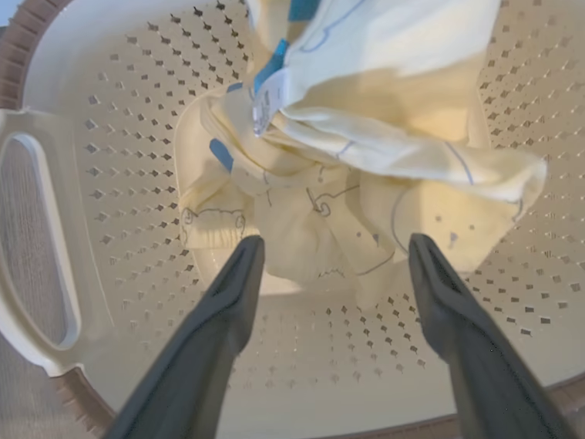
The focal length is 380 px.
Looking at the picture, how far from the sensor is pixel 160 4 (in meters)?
0.190

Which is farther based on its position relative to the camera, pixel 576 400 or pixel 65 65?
pixel 65 65

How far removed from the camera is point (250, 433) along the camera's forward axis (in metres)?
0.186

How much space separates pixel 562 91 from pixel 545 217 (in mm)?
65

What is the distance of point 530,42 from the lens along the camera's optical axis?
167 mm

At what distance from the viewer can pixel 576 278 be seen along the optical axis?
0.547ft

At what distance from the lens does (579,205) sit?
0.164m

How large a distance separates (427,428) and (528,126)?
15.9cm

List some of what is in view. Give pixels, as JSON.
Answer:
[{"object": "bunched clothes", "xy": [379, 143]}]

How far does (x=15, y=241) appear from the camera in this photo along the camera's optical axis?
347 mm

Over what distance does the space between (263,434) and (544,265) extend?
0.163 m

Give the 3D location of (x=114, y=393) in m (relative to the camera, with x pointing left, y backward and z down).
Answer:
(0.084, -0.195, 0.083)

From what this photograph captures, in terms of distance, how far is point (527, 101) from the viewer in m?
0.182

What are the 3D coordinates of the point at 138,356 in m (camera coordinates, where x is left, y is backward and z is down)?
(0.079, -0.210, 0.071)

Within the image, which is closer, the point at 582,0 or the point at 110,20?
the point at 582,0

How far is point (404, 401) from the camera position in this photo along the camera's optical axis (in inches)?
7.10

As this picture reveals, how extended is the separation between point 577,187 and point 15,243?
417 mm
